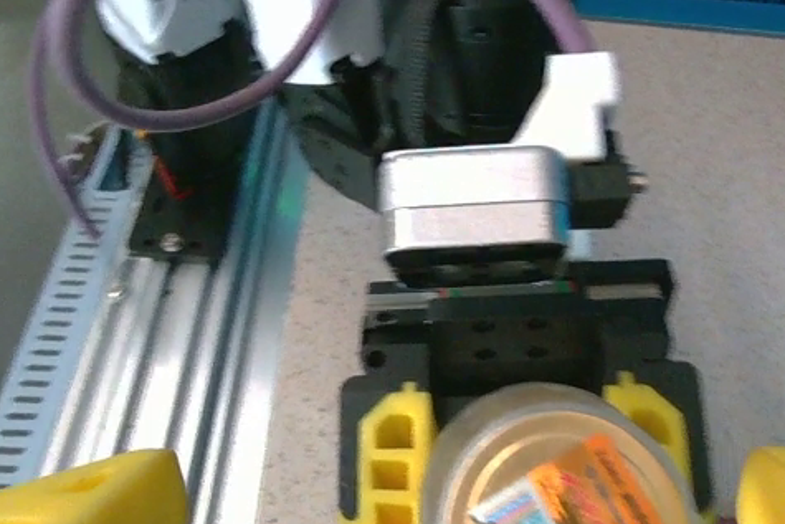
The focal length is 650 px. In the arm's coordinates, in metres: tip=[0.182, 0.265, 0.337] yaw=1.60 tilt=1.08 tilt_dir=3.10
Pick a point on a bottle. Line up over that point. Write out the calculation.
Bottle: pixel (556, 516)
Spot straight below the gripper: (448, 508)
Offset right in the image ≈ 0.017 m
Offset up in the image ≈ -0.002 m
Image right, in the arm's axes = (cos(yaw), sin(yaw)) = (cos(1.60), sin(1.60)) = (-0.029, 1.000)
Image up, in the arm's axes = (-sin(yaw), cos(yaw)) = (-1.000, -0.029)
Move = offset right × image right + offset up × image up = 0.017 × (-0.029, 1.000) + (-0.002) × (-1.000, -0.029) = (0.002, 0.017) m
Target = tip + move = (0.182, 0.265) + (0.002, 0.017) = (0.184, 0.282) m
Distance to move = √(0.002² + 0.017²) = 0.017 m
Lined up already (within 0.02 m)? 0.017 < 0.02, so yes
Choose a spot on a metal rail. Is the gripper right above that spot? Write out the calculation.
Metal rail: pixel (169, 336)
Spot straight below the gripper: (448, 508)
Offset right in the image ≈ -0.160 m
Offset up in the image ≈ 0.182 m
Image right, in the arm's axes = (cos(yaw), sin(yaw)) = (cos(1.60), sin(1.60)) = (-0.029, 1.000)
Image up, in the arm's axes = (-sin(yaw), cos(yaw)) = (-1.000, -0.029)
Move = offset right × image right + offset up × image up = -0.160 × (-0.029, 1.000) + 0.182 × (-1.000, -0.029) = (-0.177, -0.165) m
Target = tip + move = (0.182, 0.265) + (-0.177, -0.165) = (0.005, 0.100) m
Distance to move = √((-0.177)² + (-0.165)²) = 0.242 m
Lined up (within 0.02 m)? 0.242 ≥ 0.02, so no
